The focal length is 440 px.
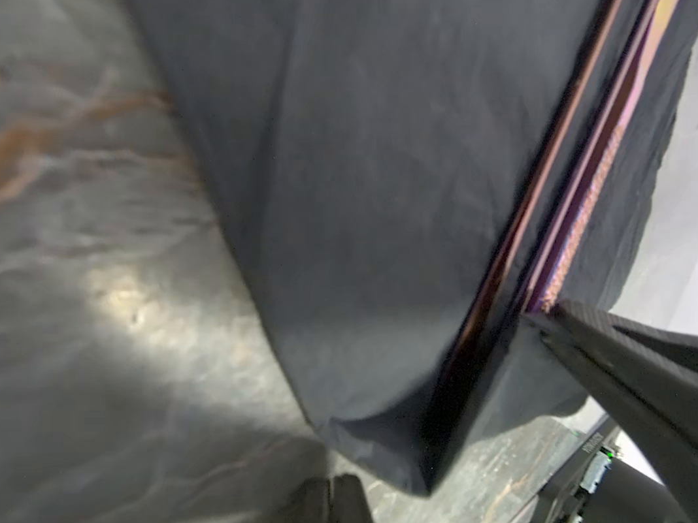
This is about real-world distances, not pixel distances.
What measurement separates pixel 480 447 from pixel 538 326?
63 millimetres

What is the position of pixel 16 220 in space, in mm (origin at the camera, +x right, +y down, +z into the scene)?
(-33, -4, 41)

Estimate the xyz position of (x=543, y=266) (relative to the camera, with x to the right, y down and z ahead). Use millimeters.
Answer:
(58, 1, 136)

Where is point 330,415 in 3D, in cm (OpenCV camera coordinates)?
(-0.4, 2.9, 9.1)

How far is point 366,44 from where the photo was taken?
5.8 centimetres

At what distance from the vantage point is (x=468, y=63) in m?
0.072

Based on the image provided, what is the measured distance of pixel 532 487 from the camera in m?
0.274

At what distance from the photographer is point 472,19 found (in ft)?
0.226

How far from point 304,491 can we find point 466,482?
4.27 inches

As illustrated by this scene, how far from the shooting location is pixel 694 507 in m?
0.111

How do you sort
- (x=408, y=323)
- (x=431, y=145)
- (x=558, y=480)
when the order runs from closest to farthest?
1. (x=431, y=145)
2. (x=408, y=323)
3. (x=558, y=480)

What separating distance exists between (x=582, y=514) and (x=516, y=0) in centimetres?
40.2

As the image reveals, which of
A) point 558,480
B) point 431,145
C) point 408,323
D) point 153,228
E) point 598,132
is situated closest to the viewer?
point 153,228

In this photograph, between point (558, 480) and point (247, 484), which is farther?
point (558, 480)

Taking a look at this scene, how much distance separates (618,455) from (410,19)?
1.524 feet

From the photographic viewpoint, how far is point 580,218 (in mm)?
144

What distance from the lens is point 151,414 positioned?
0.060 m

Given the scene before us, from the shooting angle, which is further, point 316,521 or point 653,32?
point 653,32

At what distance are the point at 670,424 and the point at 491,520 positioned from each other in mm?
143

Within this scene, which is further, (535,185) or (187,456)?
(535,185)

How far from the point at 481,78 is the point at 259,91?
4.2 cm

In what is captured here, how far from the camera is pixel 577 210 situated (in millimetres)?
137

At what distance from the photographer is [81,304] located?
0.158ft
